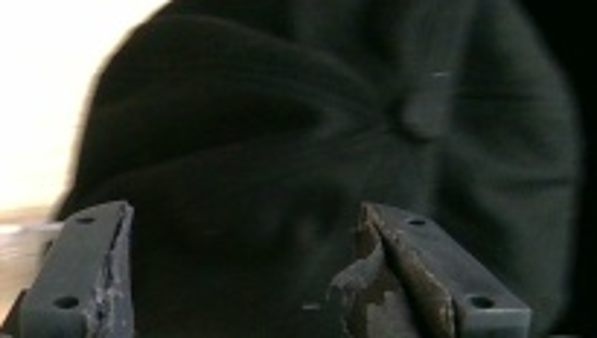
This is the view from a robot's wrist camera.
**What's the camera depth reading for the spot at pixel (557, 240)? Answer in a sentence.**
That's 24.3 cm.

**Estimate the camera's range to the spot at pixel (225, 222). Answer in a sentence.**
It's 20.8 cm away.

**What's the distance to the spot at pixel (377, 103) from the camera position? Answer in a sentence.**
I'd estimate 21.4 cm.

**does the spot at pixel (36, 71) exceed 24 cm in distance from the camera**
Yes.

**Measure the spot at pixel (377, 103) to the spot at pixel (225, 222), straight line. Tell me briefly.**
Straight line: 6.2 cm.

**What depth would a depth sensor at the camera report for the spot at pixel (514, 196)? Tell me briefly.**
23.2 cm.

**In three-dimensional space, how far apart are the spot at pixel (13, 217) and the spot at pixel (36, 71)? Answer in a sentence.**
My estimate is 11.0 cm.

